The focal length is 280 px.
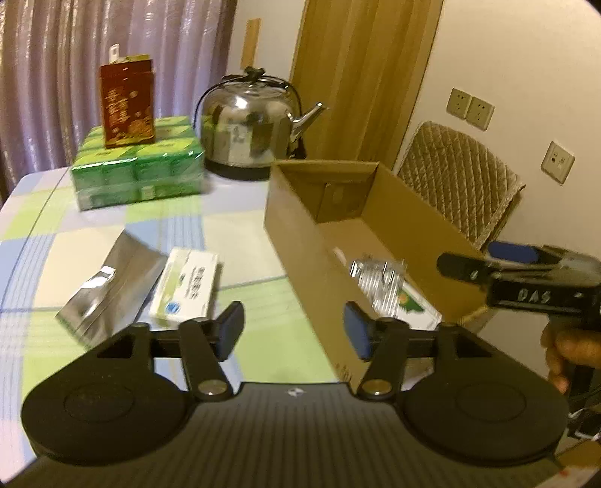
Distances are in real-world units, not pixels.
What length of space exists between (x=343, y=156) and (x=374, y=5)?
0.522m

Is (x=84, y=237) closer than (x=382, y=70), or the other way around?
(x=84, y=237)

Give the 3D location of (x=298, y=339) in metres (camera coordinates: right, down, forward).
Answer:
(0.003, 0.125, 0.335)

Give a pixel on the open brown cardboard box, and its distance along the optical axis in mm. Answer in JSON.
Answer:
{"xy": [300, 240], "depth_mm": 348}

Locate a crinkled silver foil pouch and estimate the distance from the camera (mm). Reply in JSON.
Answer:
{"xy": [109, 287], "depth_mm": 269}

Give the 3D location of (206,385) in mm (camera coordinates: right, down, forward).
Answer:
(-22, 37, 61)

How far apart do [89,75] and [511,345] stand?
208.4 centimetres

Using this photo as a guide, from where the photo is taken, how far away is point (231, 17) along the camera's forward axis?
1059 millimetres

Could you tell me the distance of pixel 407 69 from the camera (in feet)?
2.526

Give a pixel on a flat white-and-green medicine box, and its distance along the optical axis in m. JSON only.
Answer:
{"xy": [186, 287], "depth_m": 0.333}

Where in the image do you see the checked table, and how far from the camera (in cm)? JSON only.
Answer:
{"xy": [112, 232], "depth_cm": 40.8}

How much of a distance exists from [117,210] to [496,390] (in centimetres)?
56.7

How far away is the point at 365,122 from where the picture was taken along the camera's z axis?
85.3cm

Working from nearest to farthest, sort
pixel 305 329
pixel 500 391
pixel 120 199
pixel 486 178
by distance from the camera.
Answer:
pixel 500 391 < pixel 305 329 < pixel 120 199 < pixel 486 178

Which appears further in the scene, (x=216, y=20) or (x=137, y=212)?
(x=216, y=20)

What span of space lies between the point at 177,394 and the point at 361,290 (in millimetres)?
200

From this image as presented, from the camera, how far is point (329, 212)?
0.526 m

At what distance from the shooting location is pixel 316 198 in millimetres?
492

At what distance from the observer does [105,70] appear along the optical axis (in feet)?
1.099

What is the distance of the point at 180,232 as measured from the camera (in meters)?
0.443

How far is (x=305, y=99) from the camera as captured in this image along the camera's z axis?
2.344ft
